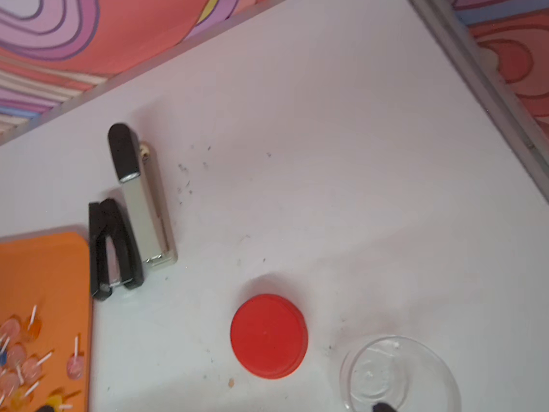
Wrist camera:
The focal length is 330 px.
Input: farther from camera: point (230,380) or point (546,6)?
Output: point (546,6)
Input: What distance is point (298,260) from the camera at? Give it in cm. Leave out the unit.
Output: 34.0
Input: What depth does the camera see point (132,154) at? Give it in cm. Leave out the unit.
Output: 33.7
Input: Tell me the distance from the viewpoint to point (439,235). Give it in cm. Leave out the unit.
Output: 33.9
